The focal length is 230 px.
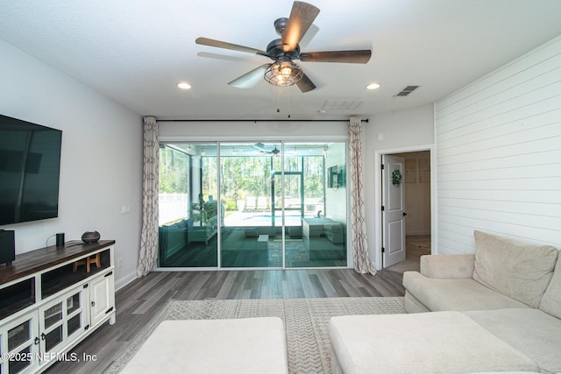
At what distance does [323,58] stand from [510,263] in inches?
98.2

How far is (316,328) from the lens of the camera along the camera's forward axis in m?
2.46

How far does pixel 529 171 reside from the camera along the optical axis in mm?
2318

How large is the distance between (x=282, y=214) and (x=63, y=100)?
3.38m

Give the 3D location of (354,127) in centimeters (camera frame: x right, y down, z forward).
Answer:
(133, -107, 416)

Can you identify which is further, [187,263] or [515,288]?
[187,263]

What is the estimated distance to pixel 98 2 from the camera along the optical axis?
1.61 m

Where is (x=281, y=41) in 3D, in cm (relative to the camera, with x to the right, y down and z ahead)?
(1, -101, 161)

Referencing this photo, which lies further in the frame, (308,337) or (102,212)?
(102,212)

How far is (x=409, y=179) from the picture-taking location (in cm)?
719

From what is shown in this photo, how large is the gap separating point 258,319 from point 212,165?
3.13 meters

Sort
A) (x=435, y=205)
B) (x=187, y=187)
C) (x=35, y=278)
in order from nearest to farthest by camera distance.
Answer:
(x=35, y=278) < (x=435, y=205) < (x=187, y=187)

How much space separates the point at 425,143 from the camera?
372 centimetres

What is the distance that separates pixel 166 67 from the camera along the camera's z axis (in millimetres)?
2459

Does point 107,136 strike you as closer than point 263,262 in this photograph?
Yes

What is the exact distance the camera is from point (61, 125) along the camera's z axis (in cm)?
257

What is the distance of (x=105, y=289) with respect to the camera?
97.4 inches

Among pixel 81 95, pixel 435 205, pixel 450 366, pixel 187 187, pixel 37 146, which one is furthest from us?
pixel 187 187

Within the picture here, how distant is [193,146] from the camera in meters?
4.33

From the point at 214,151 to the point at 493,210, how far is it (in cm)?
417

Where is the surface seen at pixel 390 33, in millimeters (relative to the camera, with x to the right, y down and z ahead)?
(935, -1303, 1970)

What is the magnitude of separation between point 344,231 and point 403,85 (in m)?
2.61

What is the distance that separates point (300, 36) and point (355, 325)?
6.63 ft
